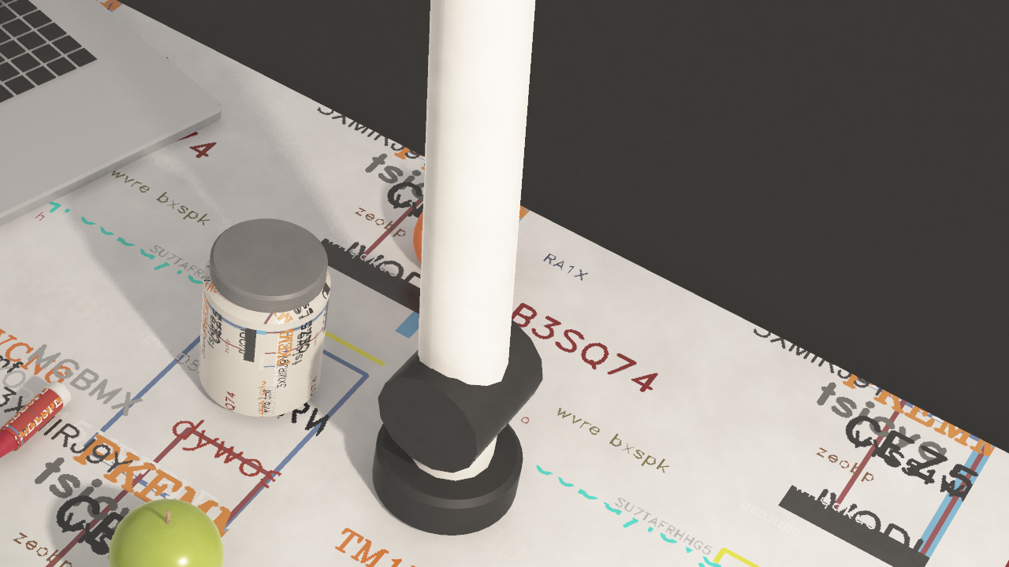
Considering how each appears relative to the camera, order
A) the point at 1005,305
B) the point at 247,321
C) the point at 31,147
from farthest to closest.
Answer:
the point at 1005,305 → the point at 31,147 → the point at 247,321

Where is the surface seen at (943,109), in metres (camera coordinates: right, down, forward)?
(0.567, -0.224, 2.743)

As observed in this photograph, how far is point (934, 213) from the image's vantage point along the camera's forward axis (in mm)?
2594

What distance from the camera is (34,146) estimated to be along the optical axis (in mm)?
1550

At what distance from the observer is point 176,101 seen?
5.269ft

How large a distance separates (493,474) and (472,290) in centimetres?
16.8

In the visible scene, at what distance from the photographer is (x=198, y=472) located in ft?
4.496

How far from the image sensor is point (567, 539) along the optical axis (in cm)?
137.4

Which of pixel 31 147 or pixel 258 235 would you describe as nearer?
pixel 258 235

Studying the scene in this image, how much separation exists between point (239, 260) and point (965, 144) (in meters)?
1.552

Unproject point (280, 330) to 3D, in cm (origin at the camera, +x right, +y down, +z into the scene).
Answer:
(-14.2, 3.0, 134.8)

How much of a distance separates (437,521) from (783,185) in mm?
1329

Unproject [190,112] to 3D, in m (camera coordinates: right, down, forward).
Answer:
(-0.236, -0.129, 1.600)

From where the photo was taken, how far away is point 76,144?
5.109 feet

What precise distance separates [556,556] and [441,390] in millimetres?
156

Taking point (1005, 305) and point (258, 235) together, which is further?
point (1005, 305)

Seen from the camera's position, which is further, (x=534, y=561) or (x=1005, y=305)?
(x=1005, y=305)

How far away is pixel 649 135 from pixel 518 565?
4.370 ft

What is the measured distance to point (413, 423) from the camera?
131.0cm

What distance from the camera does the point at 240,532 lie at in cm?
134.1

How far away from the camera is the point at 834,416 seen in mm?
1485

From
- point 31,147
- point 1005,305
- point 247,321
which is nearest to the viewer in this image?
point 247,321

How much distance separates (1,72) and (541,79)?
1.157 metres
